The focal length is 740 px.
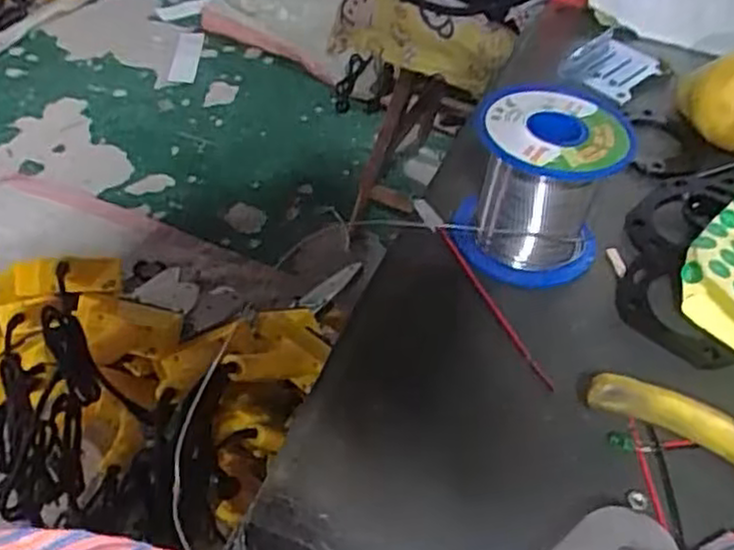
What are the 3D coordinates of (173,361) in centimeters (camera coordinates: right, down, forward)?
(-22.6, 10.1, 86.6)

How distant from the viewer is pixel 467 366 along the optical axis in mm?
302

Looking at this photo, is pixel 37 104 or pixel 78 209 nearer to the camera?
pixel 78 209

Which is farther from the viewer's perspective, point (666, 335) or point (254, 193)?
point (254, 193)

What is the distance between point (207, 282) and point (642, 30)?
37.92 inches

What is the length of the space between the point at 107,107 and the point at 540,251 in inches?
63.02

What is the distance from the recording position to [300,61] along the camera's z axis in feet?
6.374

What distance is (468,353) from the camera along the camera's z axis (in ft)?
1.004

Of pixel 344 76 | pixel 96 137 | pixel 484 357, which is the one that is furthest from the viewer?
pixel 344 76

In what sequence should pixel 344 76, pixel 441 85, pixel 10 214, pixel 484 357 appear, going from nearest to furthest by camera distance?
pixel 484 357 → pixel 441 85 → pixel 10 214 → pixel 344 76

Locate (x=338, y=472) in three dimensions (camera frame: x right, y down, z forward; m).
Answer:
(-0.010, 0.071, 0.267)

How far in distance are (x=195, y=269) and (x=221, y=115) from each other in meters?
0.618

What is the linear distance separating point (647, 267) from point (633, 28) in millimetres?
240

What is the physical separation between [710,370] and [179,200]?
1.330 m

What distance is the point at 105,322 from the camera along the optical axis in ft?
2.783

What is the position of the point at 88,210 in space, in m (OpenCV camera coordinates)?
(-0.553, -0.128, 1.468)

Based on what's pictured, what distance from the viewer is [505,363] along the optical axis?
30.4 cm

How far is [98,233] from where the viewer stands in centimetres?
142.8

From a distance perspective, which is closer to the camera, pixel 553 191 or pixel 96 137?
pixel 553 191

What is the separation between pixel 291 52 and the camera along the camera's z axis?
197.3cm

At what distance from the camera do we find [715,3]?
48.3cm

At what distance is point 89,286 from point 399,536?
734 mm

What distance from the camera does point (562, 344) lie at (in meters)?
0.315
